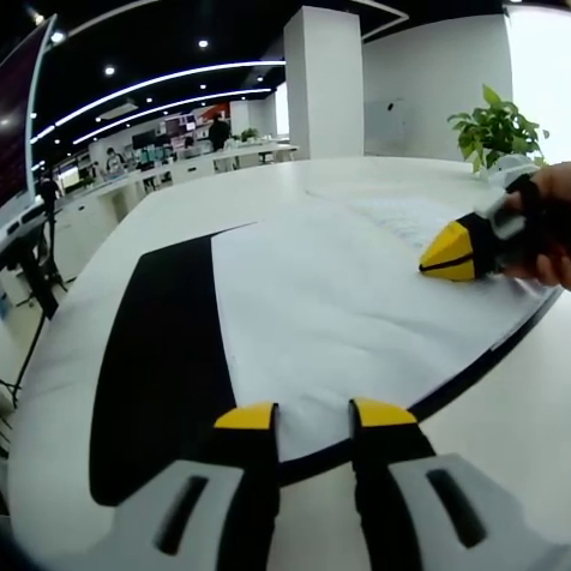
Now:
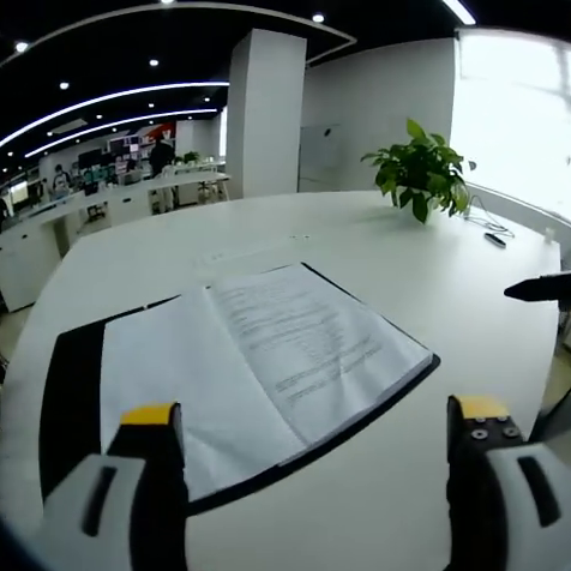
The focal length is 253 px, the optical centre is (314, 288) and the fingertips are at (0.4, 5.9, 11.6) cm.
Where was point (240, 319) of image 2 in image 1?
[382, 222]
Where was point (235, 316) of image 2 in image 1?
[376, 220]
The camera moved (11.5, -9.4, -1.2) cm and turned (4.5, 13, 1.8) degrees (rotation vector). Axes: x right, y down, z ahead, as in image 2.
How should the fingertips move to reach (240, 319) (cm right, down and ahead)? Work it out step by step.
Match in image 1: (382, 222)
Lens distortion: too large to triangulate
Estimated depth ≈ 31.8 cm
Right of the camera ≈ -9.7 cm
Down from the camera ≈ 4.1 cm
From the fingertips = (right, down, depth) - fingertips = (-9.7, 4.1, 31.8) - (0.4, 5.9, 11.6) = (-10.1, -1.8, 20.2) cm
Between the fingers? no
